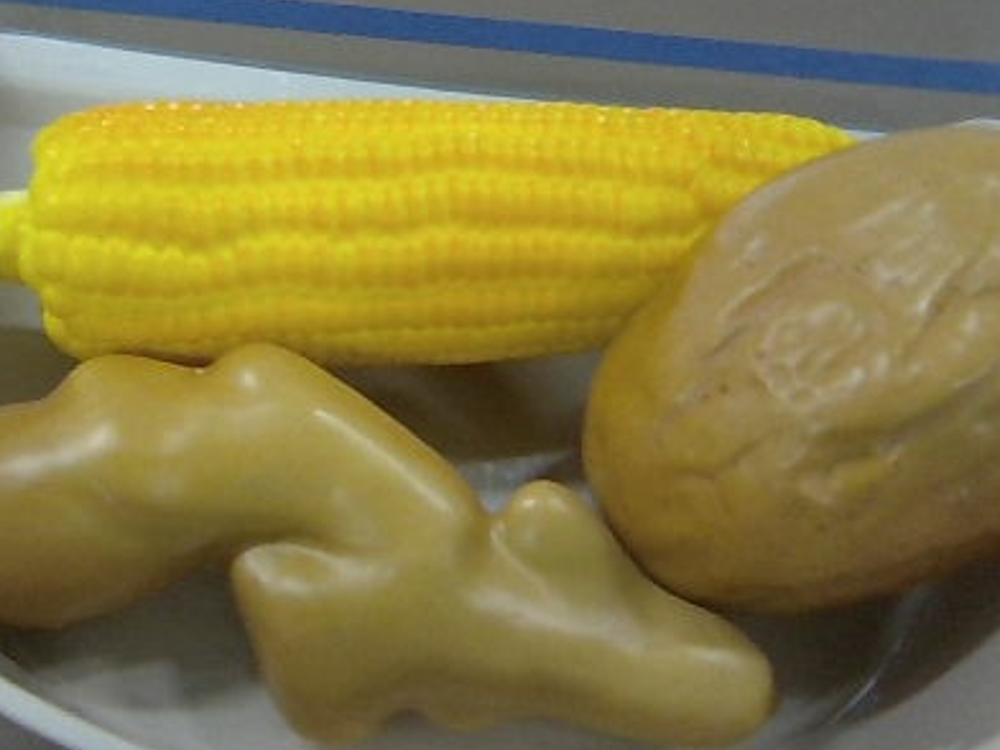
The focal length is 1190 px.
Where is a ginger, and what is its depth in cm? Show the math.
Location: (389, 598)
Edges: (305, 732), (412, 434)
Apparent span = √((412 − 305)² + (732 − 434)²) = 317 px
Real span ≈ 5.0 cm
Depth = focal length × real span ÷ apparent span = 1190 × 5.0 ÷ 317 = 18.8 cm
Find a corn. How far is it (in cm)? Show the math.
Location: (332, 228)
Edges: (353, 100), (353, 363)
Apparent span = 363 − 100 = 263 px
Real span ≈ 4.5 cm
Depth = focal length × real span ÷ apparent span = 1190 × 4.5 ÷ 263 = 20.4 cm
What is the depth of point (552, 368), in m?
0.23
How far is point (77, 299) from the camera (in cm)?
19.5
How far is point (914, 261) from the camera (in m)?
0.17
